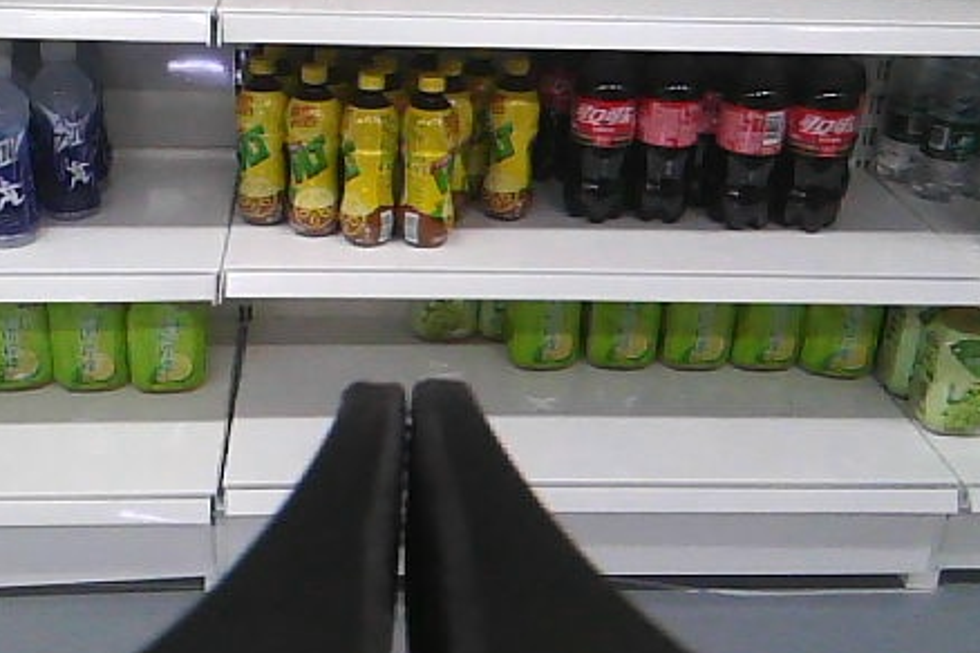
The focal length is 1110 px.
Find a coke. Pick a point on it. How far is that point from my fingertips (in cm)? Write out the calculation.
Where the fingertips would meet: pixel (407, 462), depth ≈ 12.0 cm
Coke: pixel (822, 126), depth ≈ 114.7 cm
Ahead = object depth − fingertip depth = 114.7 − 12.0 = 102.7 cm
Right of the fingertips ≈ 42.8 cm
Down from the fingertips ≈ -9.2 cm
Distance = √(ahead² + right² + down²) = √(102.7² + 42.8² + (-9.2)²) = 111.6 cm
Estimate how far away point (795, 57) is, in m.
1.169
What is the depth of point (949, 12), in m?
1.074
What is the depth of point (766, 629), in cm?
121.4
